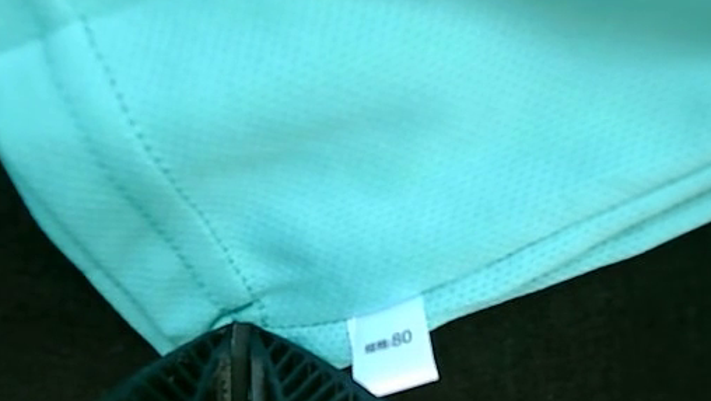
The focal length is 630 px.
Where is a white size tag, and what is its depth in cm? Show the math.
Pixel: (392, 347)
Edges: (351, 357), (429, 340)
Size in pixels = sqrt((429 - 351)**2 + (357 - 340)**2) = 80 px
Actual size ~ 1.7 cm
Depth = focal length * actual size / size in pixels = 630 * 1.7 / 80 = 13.4 cm
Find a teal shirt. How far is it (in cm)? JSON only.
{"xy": [393, 133], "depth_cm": 12.6}
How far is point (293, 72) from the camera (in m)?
0.118
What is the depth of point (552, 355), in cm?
16.1
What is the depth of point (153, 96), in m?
0.116
